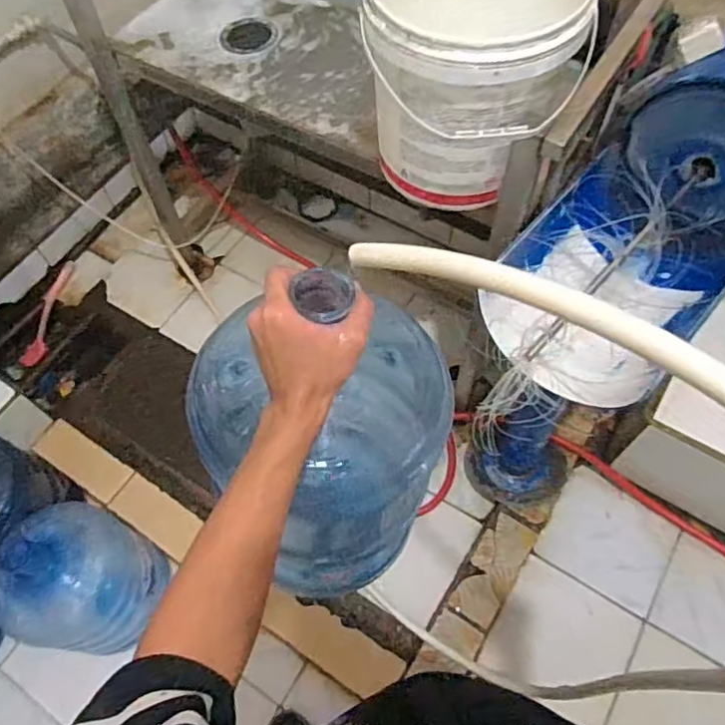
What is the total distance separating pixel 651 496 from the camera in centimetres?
146.1

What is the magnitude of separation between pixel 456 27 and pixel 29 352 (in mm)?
1528

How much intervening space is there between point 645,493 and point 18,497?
1389 millimetres

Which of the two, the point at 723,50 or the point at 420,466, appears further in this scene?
the point at 723,50

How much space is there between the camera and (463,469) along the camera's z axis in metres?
1.478

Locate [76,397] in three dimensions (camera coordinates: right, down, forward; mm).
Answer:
(-847, 105, 1735)

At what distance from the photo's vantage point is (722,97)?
92.6 centimetres

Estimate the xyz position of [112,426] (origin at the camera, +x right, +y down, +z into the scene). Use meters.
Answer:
(-0.695, 0.178, 1.629)

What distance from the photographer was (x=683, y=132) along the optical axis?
0.997 m

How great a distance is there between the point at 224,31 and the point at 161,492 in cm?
106.7

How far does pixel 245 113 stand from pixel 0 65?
2.533ft

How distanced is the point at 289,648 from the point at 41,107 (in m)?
1.519

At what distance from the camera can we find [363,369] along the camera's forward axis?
0.777 m

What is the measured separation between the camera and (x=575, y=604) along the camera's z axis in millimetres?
1360

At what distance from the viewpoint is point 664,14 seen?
1028 millimetres

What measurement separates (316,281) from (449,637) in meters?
1.050

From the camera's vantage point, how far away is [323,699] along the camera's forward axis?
4.199ft

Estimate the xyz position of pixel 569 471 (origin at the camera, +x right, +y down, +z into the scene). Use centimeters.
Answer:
(50.0, 26.7, 149.1)

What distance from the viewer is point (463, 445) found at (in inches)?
58.21

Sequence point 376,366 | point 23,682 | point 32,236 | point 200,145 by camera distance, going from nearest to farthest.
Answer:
point 376,366, point 23,682, point 32,236, point 200,145

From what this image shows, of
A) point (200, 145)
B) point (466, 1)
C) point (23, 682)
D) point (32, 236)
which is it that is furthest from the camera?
point (200, 145)
